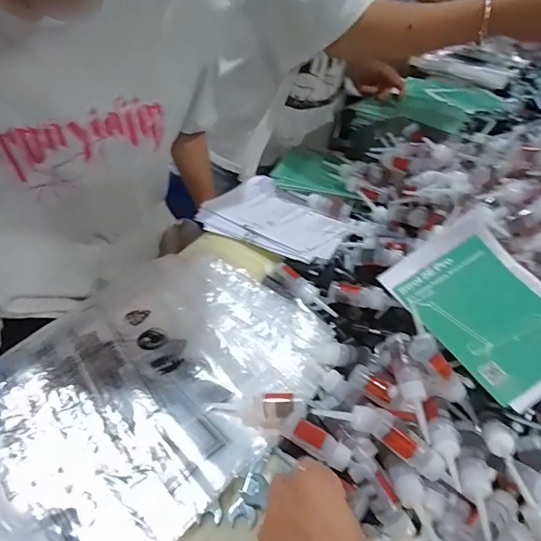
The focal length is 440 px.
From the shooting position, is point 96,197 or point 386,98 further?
point 386,98

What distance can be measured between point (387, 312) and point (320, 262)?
0.131 metres

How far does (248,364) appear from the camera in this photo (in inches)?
19.80

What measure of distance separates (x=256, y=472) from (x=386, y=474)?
0.127 m

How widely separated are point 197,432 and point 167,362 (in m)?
0.095

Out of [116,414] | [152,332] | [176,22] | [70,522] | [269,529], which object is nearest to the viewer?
[269,529]

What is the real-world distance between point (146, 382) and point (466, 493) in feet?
1.102

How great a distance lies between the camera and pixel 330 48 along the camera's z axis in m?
0.637

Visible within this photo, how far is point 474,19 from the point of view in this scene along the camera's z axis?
573 mm

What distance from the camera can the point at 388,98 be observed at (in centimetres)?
87.8

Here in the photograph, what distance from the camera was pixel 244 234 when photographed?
0.680 meters

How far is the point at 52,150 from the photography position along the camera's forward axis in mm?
562

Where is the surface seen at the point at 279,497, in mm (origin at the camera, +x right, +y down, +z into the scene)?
(7, 182, 350)

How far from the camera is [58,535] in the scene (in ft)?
1.244

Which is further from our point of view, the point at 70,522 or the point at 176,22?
the point at 176,22

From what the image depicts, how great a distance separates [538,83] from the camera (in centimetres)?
97.2

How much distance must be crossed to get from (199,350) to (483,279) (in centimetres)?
34.7

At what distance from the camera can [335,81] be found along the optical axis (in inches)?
34.40

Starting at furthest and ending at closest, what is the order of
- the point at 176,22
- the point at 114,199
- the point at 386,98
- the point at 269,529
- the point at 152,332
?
1. the point at 386,98
2. the point at 114,199
3. the point at 176,22
4. the point at 152,332
5. the point at 269,529

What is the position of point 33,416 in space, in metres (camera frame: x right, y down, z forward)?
(-0.243, 0.150, 0.447)

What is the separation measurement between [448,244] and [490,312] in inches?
3.76

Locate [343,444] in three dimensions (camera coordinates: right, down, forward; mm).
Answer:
(72, 172, 432)
